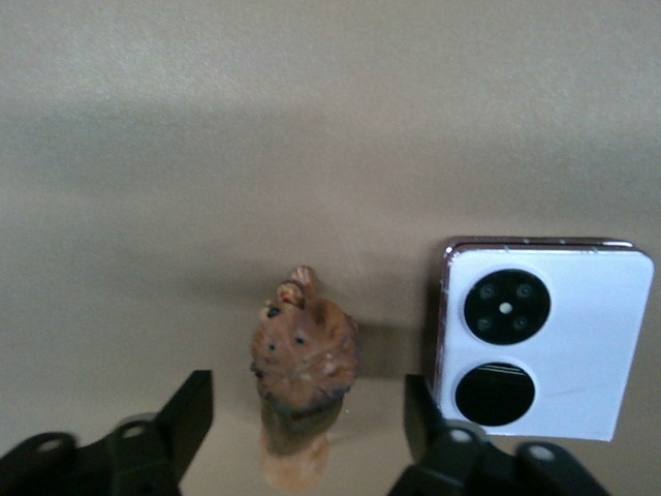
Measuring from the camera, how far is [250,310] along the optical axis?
17.8 centimetres

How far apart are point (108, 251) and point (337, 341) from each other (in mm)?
123

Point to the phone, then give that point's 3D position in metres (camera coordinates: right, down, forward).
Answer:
(537, 350), at (0.078, 0.038, 0.152)

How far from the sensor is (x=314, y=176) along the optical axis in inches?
6.19

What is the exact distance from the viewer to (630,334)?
147mm

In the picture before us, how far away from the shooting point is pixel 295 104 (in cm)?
15.0

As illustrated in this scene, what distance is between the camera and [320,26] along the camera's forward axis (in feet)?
0.46

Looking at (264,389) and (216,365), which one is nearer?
(264,389)

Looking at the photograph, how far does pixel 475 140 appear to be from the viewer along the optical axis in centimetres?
14.7

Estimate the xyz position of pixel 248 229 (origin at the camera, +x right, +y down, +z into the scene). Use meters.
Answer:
(-0.036, -0.009, 0.167)

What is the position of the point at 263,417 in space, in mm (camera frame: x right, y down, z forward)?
(-27, 63, 153)

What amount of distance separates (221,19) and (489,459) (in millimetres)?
166

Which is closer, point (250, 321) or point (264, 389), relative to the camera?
point (264, 389)

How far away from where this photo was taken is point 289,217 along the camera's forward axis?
16.3 centimetres

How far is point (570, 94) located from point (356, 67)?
0.249 ft

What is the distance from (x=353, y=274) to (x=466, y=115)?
7.5 cm

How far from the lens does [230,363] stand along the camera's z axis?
188 mm

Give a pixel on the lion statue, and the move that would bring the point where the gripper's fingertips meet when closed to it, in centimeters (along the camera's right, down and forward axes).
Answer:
(302, 363), offset (0.2, -3.3, -5.7)

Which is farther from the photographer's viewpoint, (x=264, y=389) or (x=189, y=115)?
(x=189, y=115)
